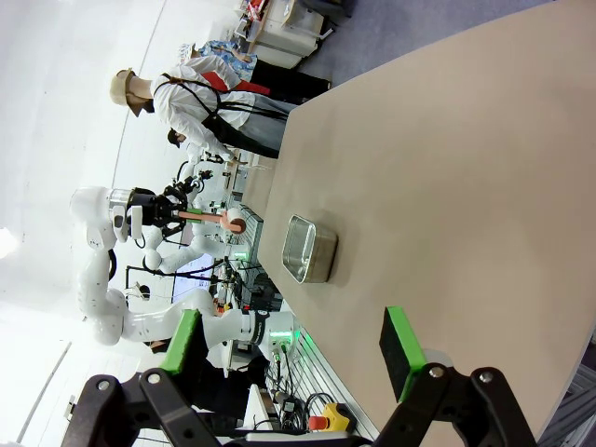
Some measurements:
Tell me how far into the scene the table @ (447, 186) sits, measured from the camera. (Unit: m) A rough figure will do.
0.4 metres.

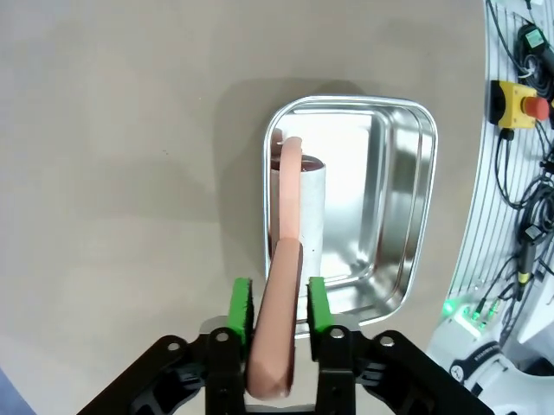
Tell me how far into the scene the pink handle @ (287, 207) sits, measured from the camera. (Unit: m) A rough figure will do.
0.2 metres.

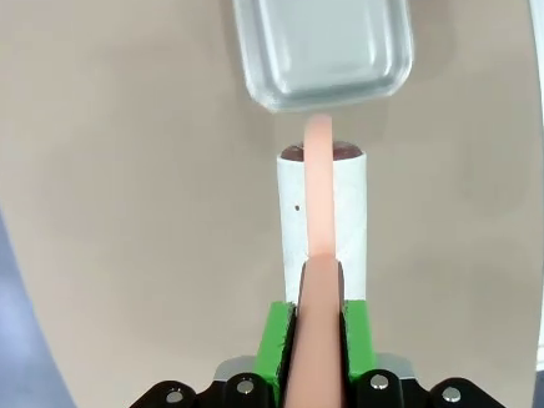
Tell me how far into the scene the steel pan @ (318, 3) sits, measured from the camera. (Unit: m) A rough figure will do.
0.4 metres.

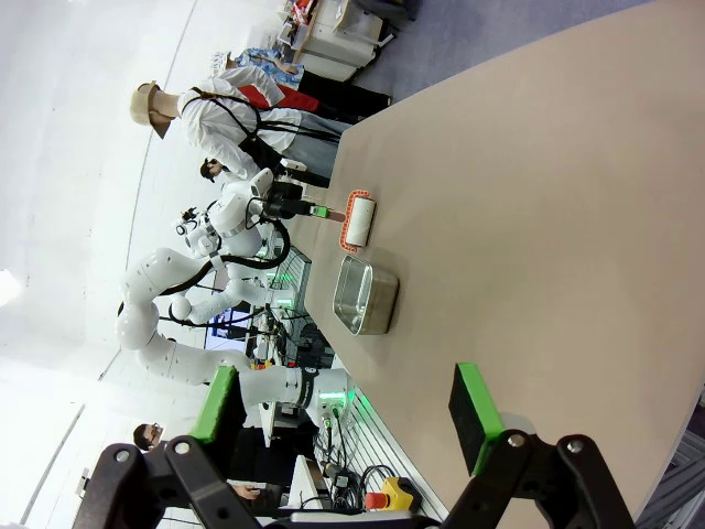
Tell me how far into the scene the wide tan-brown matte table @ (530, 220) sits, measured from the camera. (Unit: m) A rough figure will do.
0.4 metres.

